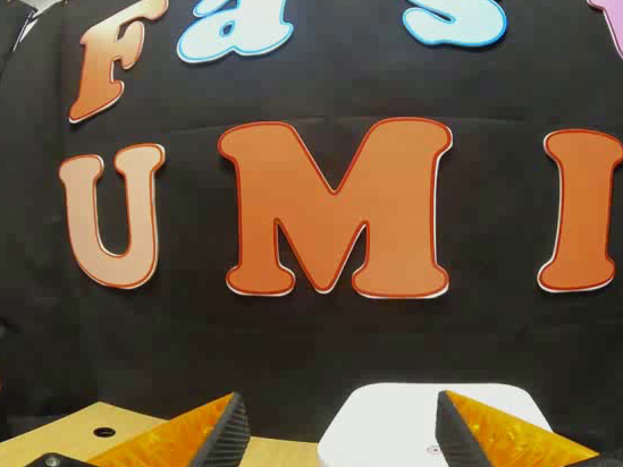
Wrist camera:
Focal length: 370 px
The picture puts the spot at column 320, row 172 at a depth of 51.1 centimetres.
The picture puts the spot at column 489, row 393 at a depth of 32.8 centimetres.
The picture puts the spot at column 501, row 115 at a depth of 45.5 centimetres.
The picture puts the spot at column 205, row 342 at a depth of 61.1 centimetres.
